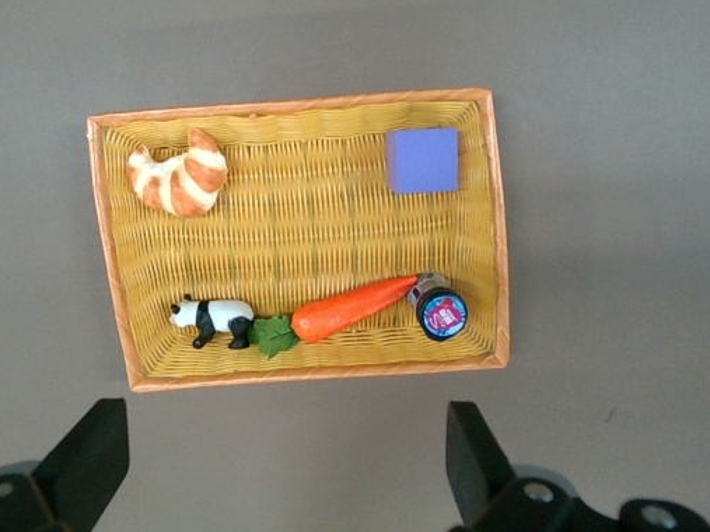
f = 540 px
1. Does the purple block located at <423, 160> measure under 20 cm across?
(1) Yes
(2) No
1
2. The purple block located at <423, 160> is the destination. Which way should the toy panda located at <212, 319> be pushed: left or right?
(1) right
(2) left
1
3. If the purple block located at <423, 160> were picked up and set down at the flat orange-yellow tray located at <301, 105>, which way would it have moved across the image: left or right?
(1) right
(2) left
2
